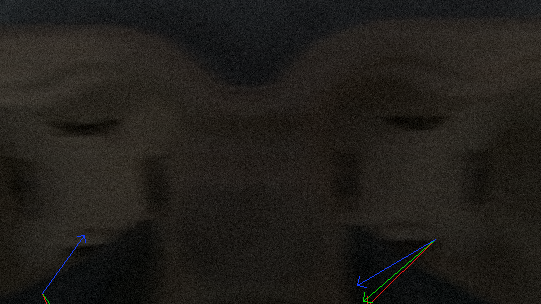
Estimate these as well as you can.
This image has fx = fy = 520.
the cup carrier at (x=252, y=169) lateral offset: 0.001 m to the right
